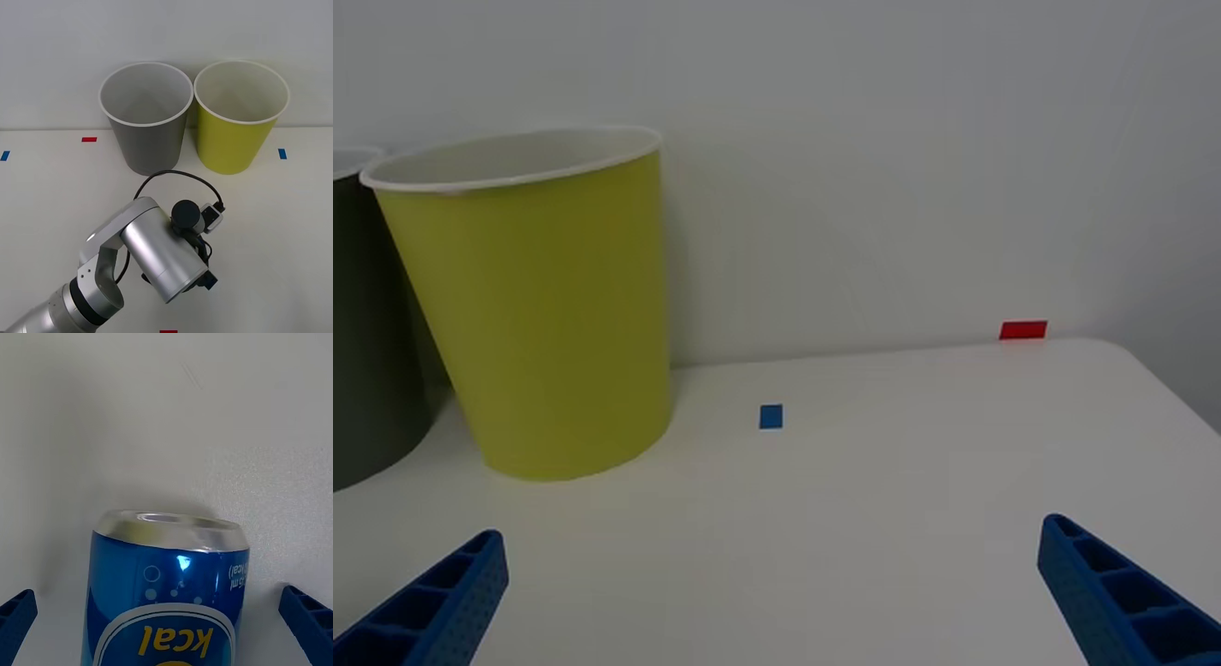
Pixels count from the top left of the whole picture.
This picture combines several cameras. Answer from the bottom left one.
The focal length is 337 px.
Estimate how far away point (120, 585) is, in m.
0.092
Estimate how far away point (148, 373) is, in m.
0.136
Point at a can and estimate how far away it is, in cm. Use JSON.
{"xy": [163, 652], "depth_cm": 9.0}
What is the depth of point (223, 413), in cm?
13.4
